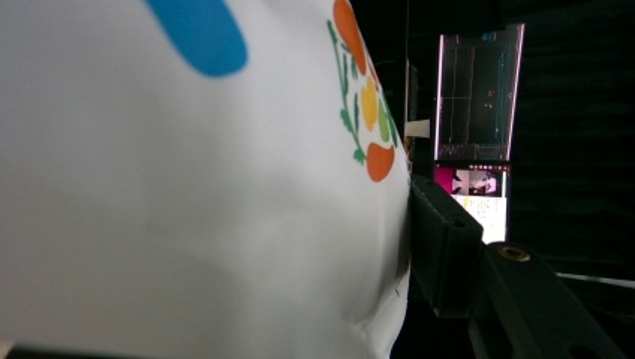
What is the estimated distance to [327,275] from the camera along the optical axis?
7.4 centimetres

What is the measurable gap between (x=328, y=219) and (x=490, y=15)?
1229 millimetres

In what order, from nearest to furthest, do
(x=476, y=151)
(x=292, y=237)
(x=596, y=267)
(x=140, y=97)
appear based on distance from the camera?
1. (x=140, y=97)
2. (x=292, y=237)
3. (x=476, y=151)
4. (x=596, y=267)

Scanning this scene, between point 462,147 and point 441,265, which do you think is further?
point 462,147

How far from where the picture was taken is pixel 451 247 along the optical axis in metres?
0.079

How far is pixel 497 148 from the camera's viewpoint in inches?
69.99

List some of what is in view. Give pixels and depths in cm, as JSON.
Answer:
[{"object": "white pouch", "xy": [186, 186], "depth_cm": 5.3}, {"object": "lit screen", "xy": [475, 150], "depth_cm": 179.5}]

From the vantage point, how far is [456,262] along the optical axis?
0.079 m

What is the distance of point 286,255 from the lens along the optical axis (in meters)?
0.067

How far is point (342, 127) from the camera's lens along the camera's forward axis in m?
0.076

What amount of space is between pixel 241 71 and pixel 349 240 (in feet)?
0.146

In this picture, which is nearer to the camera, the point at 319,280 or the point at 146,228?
the point at 146,228

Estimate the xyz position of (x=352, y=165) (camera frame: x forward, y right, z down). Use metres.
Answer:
(0.079, 0.009, -0.003)

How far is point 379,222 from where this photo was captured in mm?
86

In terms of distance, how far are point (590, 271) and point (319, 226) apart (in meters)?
2.971

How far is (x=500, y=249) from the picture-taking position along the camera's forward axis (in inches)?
2.92

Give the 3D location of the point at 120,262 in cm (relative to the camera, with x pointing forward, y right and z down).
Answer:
(4.6, -2.8, 1.2)
